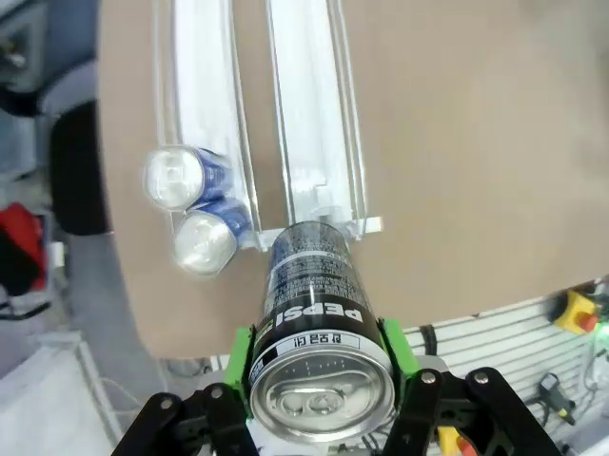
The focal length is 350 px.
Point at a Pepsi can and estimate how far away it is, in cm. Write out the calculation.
Pixel: (185, 176)
Edges: (187, 146), (187, 207)
Apparent size = 207 − 146 = 61 px
Physical size ≈ 4.6 cm
Depth = focal length × physical size / apparent size = 350 × 4.6 / 61 = 26.4 cm
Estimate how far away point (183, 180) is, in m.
0.24
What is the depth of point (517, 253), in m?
0.41
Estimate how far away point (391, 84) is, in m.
0.37
